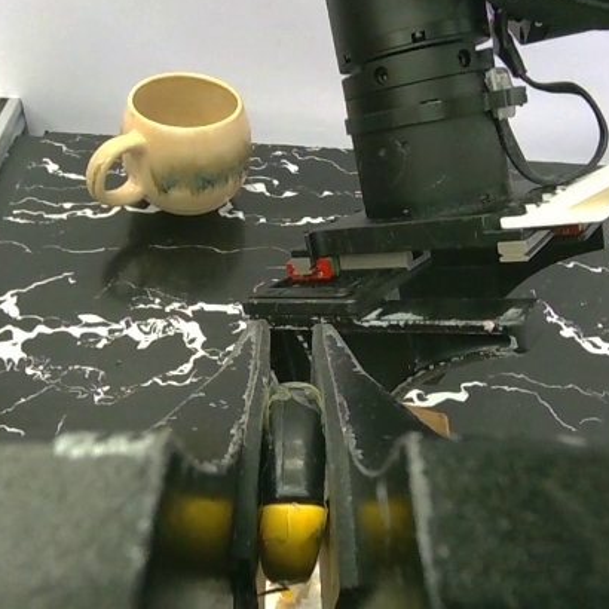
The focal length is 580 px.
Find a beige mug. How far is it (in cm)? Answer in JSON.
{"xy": [177, 140], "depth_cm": 40.6}
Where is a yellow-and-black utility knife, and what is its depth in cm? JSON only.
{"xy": [296, 468], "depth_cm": 9.6}
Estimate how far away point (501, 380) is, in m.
0.385
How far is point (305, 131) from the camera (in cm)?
63.2
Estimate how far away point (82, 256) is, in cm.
42.6
